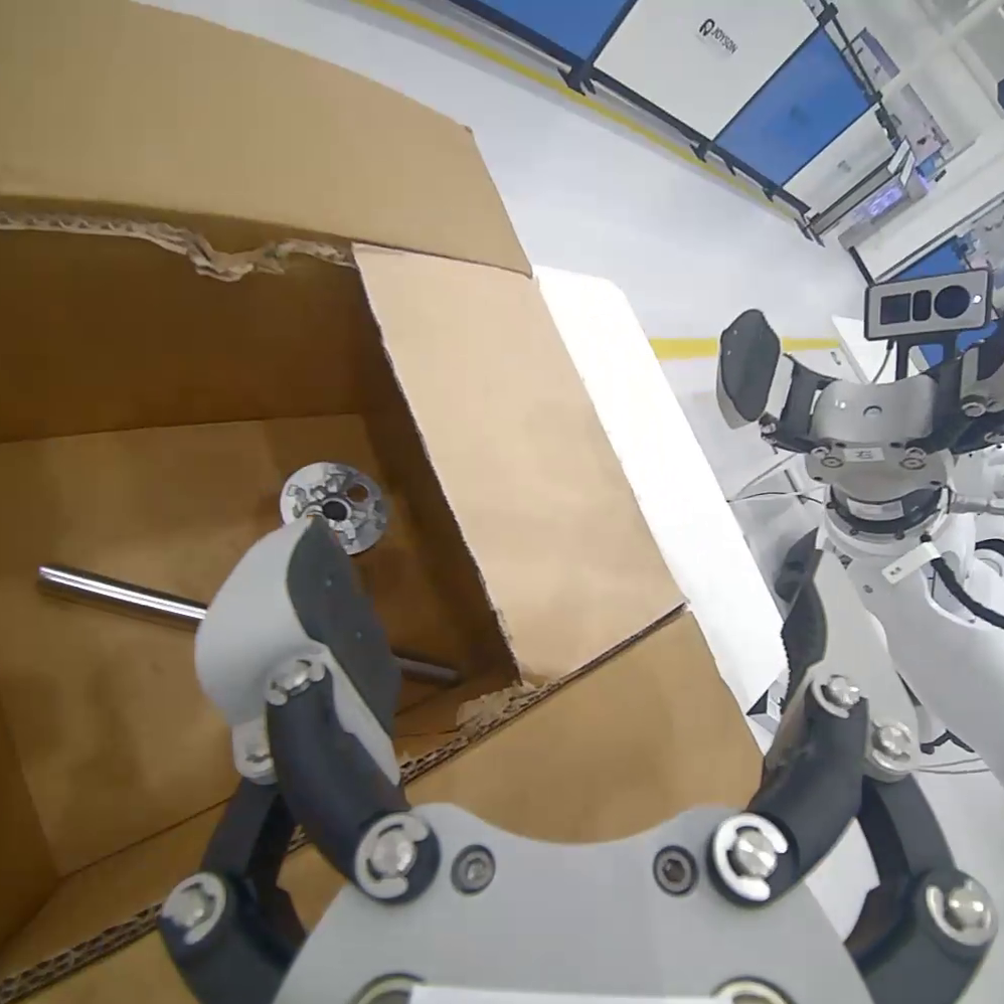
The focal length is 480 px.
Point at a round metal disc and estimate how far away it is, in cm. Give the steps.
Location: (337, 504)
Edge pixels: (287, 479), (385, 528)
Span in the image = √((385 - 287)² + (528 - 479)²) = 110 px
True span ≈ 6.0 cm
Depth = focal length · true span / span in the image = 480 · 6.0 / 110 = 26.2 cm
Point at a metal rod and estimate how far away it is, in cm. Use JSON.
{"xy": [124, 594], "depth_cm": 23.6}
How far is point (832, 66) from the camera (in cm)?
281.7
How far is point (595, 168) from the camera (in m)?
2.208
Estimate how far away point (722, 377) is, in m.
0.234
